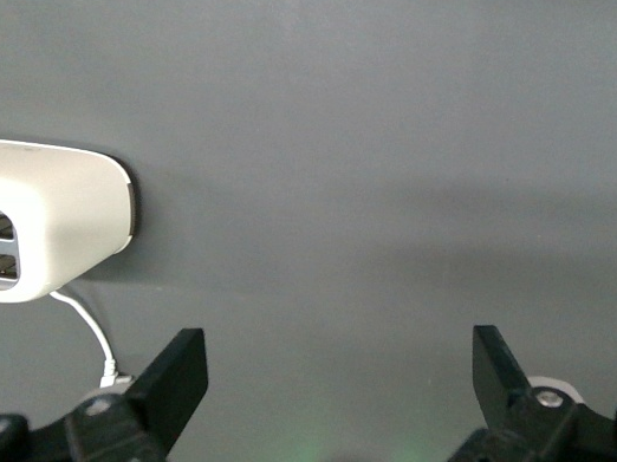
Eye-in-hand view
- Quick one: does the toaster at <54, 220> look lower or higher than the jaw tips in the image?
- Higher.
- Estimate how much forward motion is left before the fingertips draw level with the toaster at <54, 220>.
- 28 centimeters forward.
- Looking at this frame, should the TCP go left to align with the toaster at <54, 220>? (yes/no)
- Yes.
